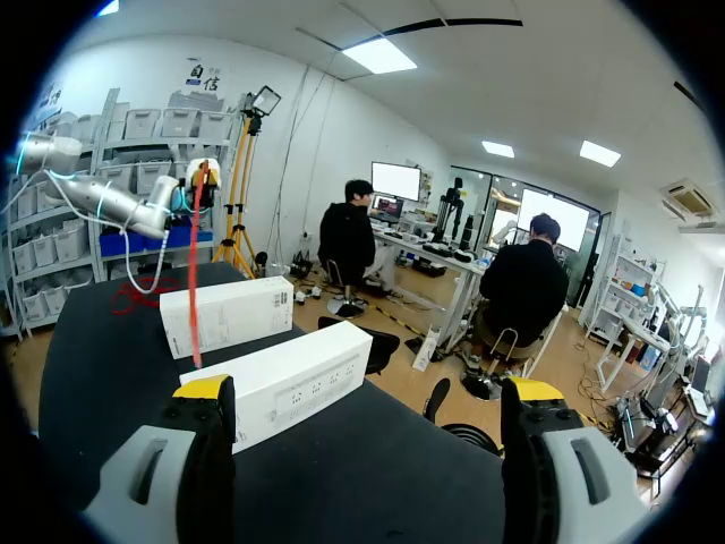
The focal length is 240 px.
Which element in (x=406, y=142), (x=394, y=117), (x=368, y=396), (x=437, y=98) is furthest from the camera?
(x=406, y=142)

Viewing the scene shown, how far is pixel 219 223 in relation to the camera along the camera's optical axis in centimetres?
176.9

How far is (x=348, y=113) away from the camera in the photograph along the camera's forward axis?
2.74m

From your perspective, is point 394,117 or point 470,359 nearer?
point 470,359

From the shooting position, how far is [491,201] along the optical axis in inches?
198.66

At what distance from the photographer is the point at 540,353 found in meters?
1.30

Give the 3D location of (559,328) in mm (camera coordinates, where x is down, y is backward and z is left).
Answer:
(781, -2756, -2935)

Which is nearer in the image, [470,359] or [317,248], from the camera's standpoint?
[470,359]

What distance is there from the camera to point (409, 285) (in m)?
3.37

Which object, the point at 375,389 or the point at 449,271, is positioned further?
the point at 449,271

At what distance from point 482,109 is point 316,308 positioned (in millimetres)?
3243

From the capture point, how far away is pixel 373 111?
3.03 meters

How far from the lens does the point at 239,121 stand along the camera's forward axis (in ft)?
4.69

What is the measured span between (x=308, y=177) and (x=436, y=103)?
6.949ft

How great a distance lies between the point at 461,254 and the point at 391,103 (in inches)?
113.83

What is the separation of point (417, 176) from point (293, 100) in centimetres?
169.8

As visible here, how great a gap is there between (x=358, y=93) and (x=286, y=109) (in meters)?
1.24

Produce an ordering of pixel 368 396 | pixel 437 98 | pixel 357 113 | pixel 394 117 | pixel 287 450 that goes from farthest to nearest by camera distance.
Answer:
pixel 394 117 > pixel 357 113 > pixel 437 98 > pixel 368 396 > pixel 287 450

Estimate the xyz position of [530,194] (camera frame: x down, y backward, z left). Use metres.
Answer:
(-0.682, -1.546, -1.331)

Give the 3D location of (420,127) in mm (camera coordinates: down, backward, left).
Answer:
(-2872, -3854, -1000)

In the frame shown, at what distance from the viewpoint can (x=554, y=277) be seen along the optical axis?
37.02 inches

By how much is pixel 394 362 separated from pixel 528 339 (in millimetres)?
952

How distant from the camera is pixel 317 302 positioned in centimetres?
232.0
